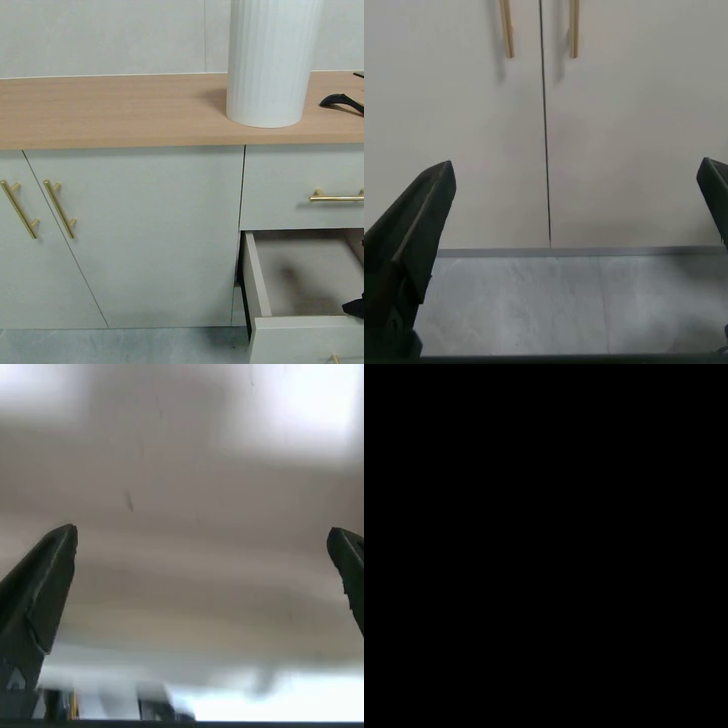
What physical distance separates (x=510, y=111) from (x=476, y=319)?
0.496 m

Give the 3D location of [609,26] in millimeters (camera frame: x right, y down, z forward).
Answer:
(79, -196, 415)

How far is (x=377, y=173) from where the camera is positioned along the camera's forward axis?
0.593 m

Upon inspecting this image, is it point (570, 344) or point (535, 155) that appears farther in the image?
point (570, 344)

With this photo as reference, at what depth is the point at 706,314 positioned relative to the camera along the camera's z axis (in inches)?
28.91

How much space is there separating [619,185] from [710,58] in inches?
10.16

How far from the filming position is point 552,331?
721mm

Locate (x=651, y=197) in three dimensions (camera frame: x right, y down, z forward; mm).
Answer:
(203, 30, 635)

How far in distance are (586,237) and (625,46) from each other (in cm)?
41.9

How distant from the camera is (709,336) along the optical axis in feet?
2.298

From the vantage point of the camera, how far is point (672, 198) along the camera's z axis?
63.7 centimetres

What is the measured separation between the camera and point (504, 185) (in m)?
0.614

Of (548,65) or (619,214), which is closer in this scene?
(548,65)

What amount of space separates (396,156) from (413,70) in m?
0.171

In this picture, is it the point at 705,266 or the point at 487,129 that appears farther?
the point at 705,266

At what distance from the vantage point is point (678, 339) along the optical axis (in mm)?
698

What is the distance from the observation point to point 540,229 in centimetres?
70.8

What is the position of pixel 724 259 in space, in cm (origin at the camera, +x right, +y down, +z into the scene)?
(45.9, 19.9, 83.4)

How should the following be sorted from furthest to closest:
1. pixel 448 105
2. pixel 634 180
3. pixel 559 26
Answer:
pixel 634 180 → pixel 448 105 → pixel 559 26

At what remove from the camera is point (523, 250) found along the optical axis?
84.0 centimetres

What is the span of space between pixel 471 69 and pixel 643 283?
24.62 inches

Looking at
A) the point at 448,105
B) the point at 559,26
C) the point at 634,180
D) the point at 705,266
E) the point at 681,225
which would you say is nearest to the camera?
the point at 559,26

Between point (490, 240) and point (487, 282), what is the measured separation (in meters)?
0.141
